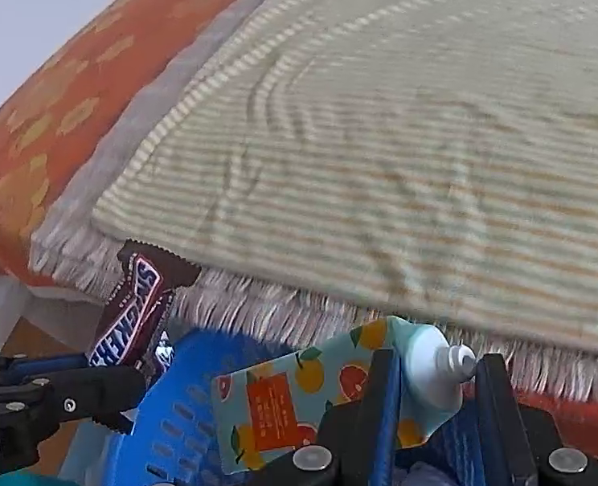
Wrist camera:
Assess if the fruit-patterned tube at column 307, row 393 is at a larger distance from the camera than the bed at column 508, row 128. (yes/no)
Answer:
no
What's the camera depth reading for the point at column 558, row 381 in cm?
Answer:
The point at column 558, row 381 sits 19.0 centimeters from the camera.
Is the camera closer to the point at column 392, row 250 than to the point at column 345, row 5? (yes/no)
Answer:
yes
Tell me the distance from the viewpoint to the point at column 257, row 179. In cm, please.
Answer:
Along the camera's viewing axis, the point at column 257, row 179 is 33.1 centimeters out.
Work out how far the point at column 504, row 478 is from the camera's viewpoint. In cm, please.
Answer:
By my estimate, the point at column 504, row 478 is 6.7 centimeters from the camera.
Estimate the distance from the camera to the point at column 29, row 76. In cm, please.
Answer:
Relative to the camera, the point at column 29, row 76 sits at a depth of 84.1 centimeters.
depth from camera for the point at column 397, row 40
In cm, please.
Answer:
The distance from the camera to the point at column 397, row 40 comes out to 38.7 centimeters.
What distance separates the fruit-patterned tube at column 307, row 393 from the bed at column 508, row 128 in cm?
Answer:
From the fruit-patterned tube at column 307, row 393 to the bed at column 508, row 128 it is 21.9 centimeters.
